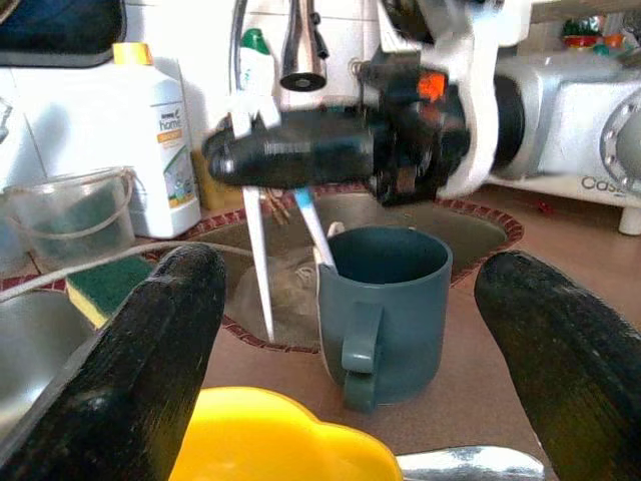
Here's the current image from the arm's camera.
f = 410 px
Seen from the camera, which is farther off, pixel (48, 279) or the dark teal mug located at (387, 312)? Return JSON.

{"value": "pixel (48, 279)"}

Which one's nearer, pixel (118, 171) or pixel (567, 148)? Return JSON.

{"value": "pixel (567, 148)"}

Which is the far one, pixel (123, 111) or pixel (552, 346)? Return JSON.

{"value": "pixel (123, 111)"}

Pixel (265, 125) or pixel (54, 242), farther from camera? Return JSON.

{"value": "pixel (54, 242)"}

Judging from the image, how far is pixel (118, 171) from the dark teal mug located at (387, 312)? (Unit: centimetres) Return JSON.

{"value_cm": 37.4}

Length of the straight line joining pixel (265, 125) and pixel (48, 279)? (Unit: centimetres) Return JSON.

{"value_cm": 36.3}

